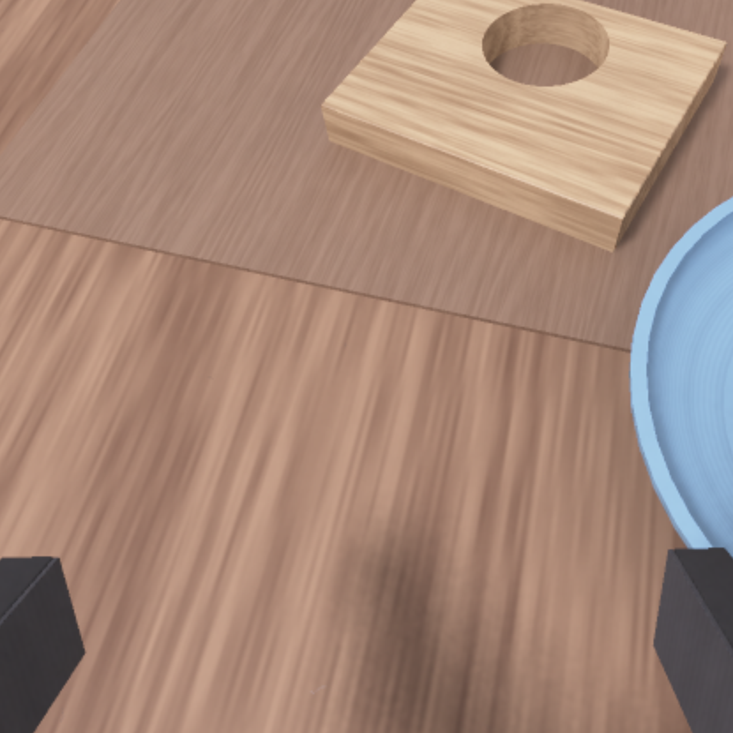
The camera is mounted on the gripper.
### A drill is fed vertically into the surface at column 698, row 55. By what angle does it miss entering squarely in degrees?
0°

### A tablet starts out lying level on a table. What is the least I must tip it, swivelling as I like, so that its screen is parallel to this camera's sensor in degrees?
32°

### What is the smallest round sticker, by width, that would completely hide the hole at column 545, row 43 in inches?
2 in

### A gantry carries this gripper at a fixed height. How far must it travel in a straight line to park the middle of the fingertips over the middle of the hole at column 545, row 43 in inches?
9 in

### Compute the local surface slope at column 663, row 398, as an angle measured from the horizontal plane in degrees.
33°

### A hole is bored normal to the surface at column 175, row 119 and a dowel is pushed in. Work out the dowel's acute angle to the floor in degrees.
90°

